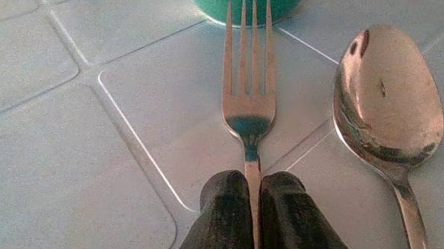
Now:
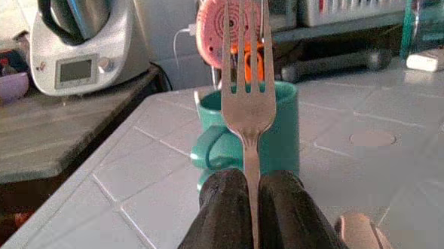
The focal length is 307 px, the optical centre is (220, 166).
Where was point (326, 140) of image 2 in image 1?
out of view
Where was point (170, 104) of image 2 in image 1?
out of view
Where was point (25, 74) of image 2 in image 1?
out of view
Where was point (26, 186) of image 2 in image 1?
out of view
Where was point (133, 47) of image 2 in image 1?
out of view
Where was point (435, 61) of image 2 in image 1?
out of view
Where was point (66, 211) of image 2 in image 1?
out of view
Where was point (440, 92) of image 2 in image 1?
out of view
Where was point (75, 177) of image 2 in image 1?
out of view
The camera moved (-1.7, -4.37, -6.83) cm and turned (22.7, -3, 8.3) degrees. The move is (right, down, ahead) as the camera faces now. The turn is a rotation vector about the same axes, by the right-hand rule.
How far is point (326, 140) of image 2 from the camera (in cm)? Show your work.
Same point in image 1: out of view, so can't triangulate
Depth ≈ 35.2 cm
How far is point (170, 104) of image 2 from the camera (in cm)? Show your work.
Same point in image 1: out of view, so can't triangulate
Depth ≈ 61.2 cm
